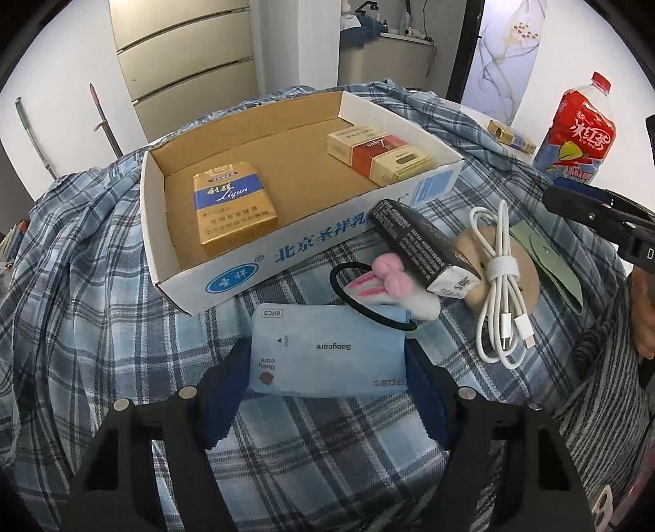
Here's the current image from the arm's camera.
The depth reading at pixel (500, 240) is 0.131 metres.
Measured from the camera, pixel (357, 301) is 0.124 metres away.
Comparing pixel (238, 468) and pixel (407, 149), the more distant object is pixel (407, 149).
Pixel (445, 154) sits 0.189 metres from the camera.
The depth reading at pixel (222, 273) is 0.123 metres.
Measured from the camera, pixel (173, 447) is 0.046 metres away.
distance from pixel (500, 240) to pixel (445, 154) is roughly 0.105 metres
